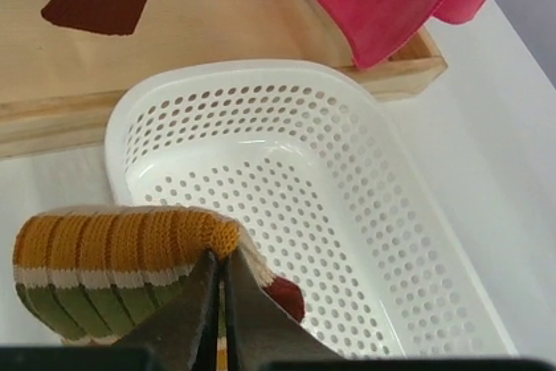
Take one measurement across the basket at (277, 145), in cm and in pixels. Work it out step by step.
Actual size ~ 30.4 cm
Edges: (145, 80), (500, 323)
Apparent size = sqrt((500 - 145)**2 + (323 - 80)**2) = 430 px
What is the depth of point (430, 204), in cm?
39.7
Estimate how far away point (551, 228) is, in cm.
57.8
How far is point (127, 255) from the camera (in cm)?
14.6
